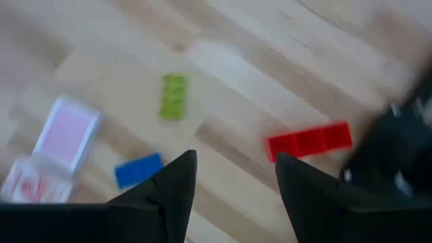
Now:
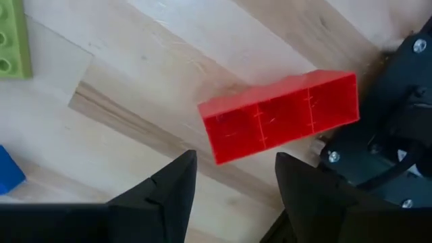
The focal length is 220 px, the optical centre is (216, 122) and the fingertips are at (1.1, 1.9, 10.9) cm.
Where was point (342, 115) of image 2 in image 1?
[342, 142]
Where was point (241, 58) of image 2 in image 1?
[286, 114]
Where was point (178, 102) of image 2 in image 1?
[250, 137]
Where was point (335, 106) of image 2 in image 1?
[339, 138]
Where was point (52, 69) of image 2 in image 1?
[191, 116]
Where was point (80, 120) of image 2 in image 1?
[198, 143]
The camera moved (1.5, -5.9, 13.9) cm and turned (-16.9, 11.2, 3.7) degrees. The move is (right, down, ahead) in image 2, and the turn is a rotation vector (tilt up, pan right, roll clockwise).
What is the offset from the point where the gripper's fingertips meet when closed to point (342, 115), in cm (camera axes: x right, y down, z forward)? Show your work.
Same point in image 1: (342, 142)
Lens distortion: small
With the camera's turn undone = (342, 142) rotated by (16.9, -11.2, -3.7) degrees = (291, 71)
Parallax in x = 291 − 342 = -51 px
Pixels from centre = 291 − 216 = 75 px
Depth = (focal length × move right − pixels from centre × move ahead) ÷ parallax = (220 × 1.5 − 75 × 13.9) ÷ (-51) = (330 − 1042.5) ÷ (-51) = -712.5 ÷ (-51) = 14.0 cm
Right of the camera = (x − centre x) × depth ÷ focal length = (342 − 216) × 14.0 ÷ 220 = 8.0 cm
Down from the camera = (y − centre y) × depth ÷ focal length = (115 − 122) × 14.0 ÷ 220 = -0.4 cm
Offset = (right, down, depth) − fingertips = (8.0, -0.4, 14.0) − (1.1, 1.9, 10.9) = (6.9, -2.3, 3.1) cm
Between the fingers? no
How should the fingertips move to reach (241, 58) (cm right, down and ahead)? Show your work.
Same point in image 1: (286, 114)
Lens distortion: small
With the camera's turn undone = (286, 114) rotated by (16.9, -11.2, -3.7) degrees = (240, 45)
Parallax in y = 45 − 58 = -13 px
Pixels from centre = 45 − 122 = -77 px
Depth = (focal length × move down − pixels from centre × move ahead) ÷ parallax = (220 × (-5.9) − (-77) × 13.9) ÷ (-13) = (-1298 − (-1070.3)) ÷ (-13) = -227.7 ÷ (-13) = 17.5 cm
Right of the camera = (x − centre x) × depth ÷ focal length = (241 − 216) × 17.5 ÷ 220 = 2.0 cm
Down from the camera = (y − centre y) × depth ÷ focal length = (58 − 122) × 17.5 ÷ 220 = -5.1 cm
Offset = (right, down, depth) − fingertips = (2.0, -5.1, 17.5) − (1.1, 1.9, 10.9) = (0.9, -7.0, 6.6) cm
Between the fingers? no
